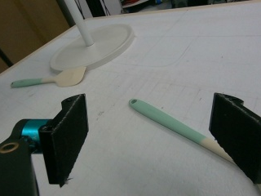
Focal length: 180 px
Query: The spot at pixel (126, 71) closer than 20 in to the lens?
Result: Yes
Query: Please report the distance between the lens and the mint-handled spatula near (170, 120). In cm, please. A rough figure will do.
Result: The depth is 19 cm.
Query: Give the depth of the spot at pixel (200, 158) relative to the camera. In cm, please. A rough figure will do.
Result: Close to 15 cm.
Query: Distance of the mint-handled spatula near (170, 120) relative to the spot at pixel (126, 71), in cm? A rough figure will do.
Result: I'd say 14 cm.
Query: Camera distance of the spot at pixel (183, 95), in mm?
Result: 217 mm or so.
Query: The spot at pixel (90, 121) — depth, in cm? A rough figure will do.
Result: Looks like 24 cm.
